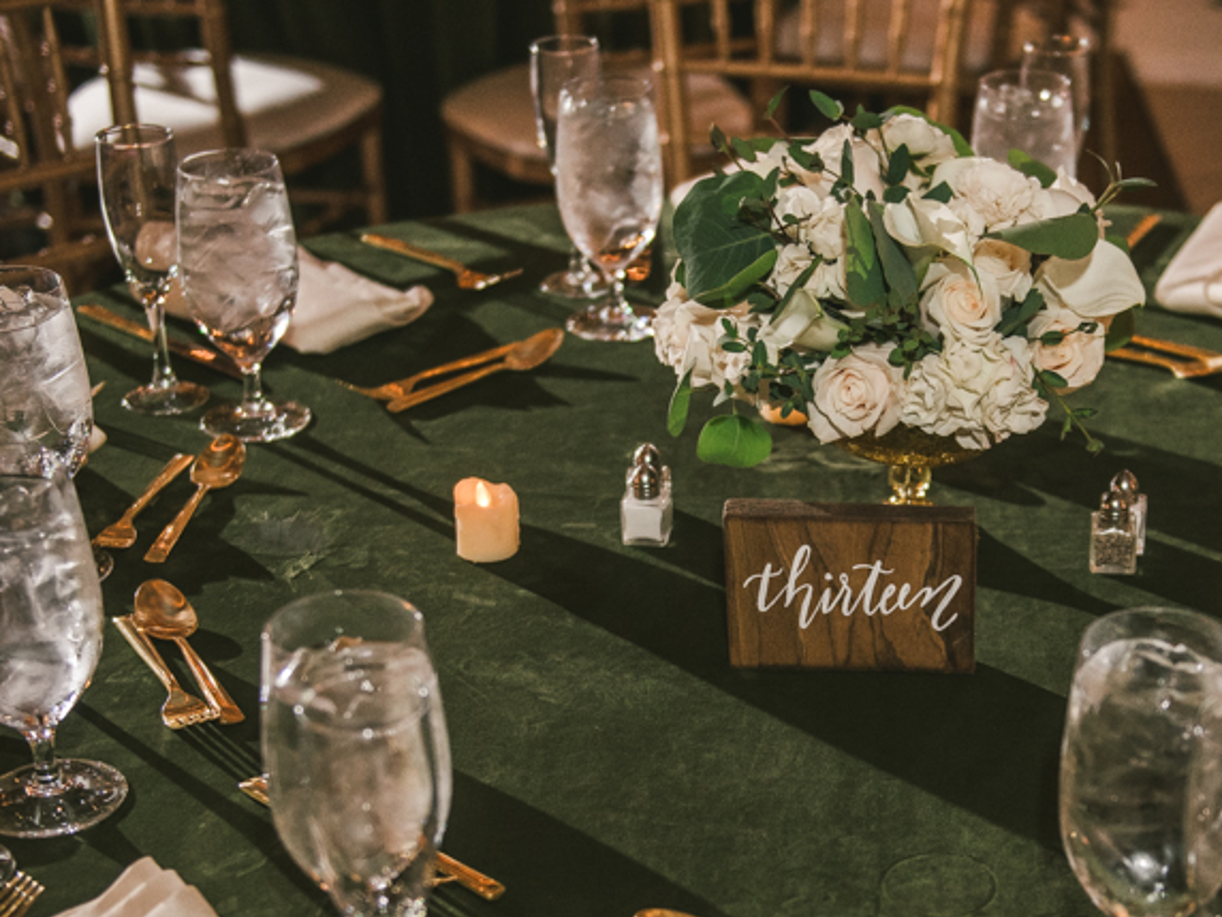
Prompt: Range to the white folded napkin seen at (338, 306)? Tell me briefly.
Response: Roughly 5.6ft.

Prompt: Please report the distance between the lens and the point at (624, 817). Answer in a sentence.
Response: I'd estimate 4.1ft.

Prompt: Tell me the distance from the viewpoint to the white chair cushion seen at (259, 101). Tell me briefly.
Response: About 9.4ft.

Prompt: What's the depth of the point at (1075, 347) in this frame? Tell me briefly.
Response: About 4.4ft from the camera.

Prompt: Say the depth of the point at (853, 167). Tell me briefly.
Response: Roughly 4.4ft from the viewpoint.

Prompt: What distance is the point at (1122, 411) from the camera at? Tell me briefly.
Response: Depth: 5.4ft.

